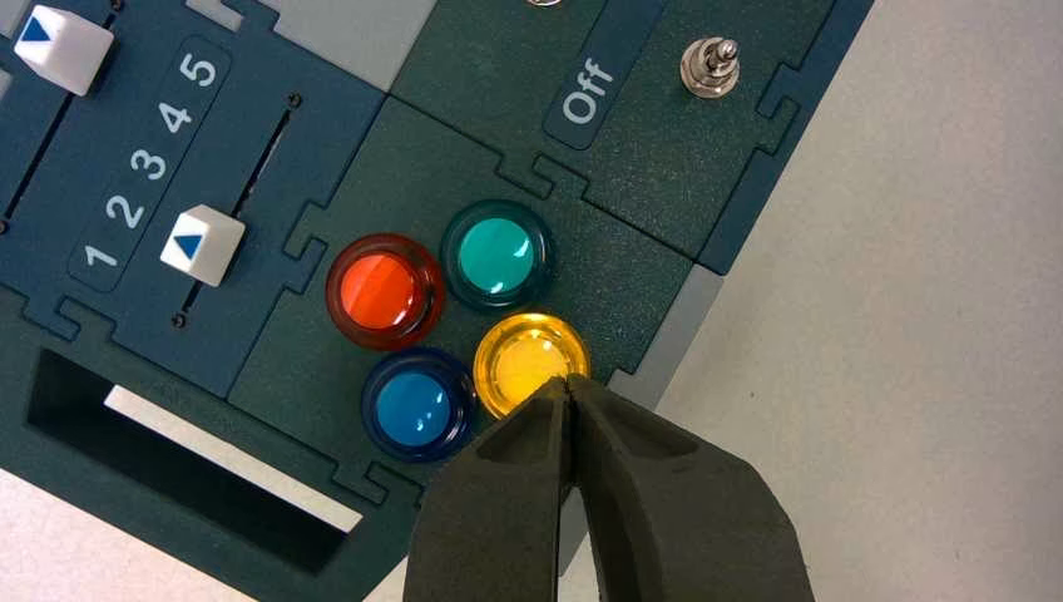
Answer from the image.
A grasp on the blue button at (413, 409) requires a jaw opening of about two centimetres.
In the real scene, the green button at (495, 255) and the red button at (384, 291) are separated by three centimetres, point to point.
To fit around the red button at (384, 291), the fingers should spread three centimetres.
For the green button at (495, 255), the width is two centimetres.
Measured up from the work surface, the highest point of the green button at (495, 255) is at ten centimetres.
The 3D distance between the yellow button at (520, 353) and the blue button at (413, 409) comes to three centimetres.
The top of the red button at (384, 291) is ten centimetres above the work surface.
